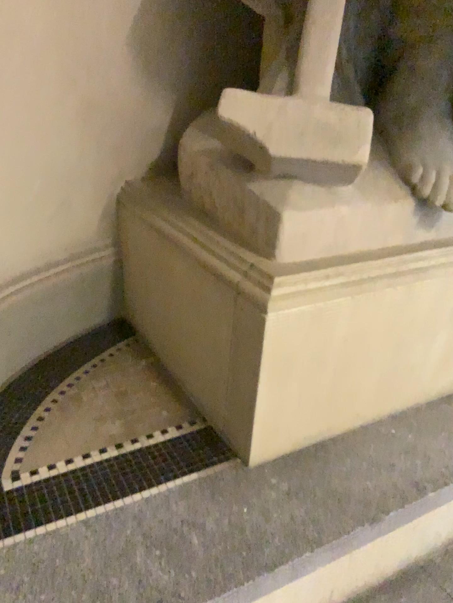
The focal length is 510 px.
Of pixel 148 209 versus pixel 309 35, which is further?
pixel 148 209

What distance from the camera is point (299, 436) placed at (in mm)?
1351

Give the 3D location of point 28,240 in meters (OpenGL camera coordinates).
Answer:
(-0.62, 0.18, -1.57)

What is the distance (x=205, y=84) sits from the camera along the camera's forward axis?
195 centimetres

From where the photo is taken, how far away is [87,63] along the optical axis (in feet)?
5.14

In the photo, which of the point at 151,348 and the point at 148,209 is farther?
the point at 151,348

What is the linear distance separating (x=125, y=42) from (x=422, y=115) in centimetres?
97

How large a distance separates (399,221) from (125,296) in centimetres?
103

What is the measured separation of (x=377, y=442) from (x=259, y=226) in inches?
27.1

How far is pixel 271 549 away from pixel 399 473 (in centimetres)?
42

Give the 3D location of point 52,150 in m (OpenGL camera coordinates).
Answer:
(-0.54, 0.46, -1.56)

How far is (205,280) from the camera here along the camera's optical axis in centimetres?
132

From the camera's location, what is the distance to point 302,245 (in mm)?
1198

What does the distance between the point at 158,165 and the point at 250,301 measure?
3.19 ft

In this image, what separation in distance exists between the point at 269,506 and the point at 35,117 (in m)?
1.24

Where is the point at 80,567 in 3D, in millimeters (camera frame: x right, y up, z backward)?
(-292, -532, -1006)

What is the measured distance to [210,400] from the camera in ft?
4.64

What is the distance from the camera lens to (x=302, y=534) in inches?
43.7

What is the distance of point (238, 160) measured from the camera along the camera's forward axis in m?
1.35

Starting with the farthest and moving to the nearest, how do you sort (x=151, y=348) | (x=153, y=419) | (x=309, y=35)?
(x=151, y=348) → (x=153, y=419) → (x=309, y=35)

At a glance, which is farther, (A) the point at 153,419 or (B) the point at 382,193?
(A) the point at 153,419

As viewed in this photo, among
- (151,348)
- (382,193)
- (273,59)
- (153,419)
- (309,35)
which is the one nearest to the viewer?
(309,35)

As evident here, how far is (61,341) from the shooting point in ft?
5.77
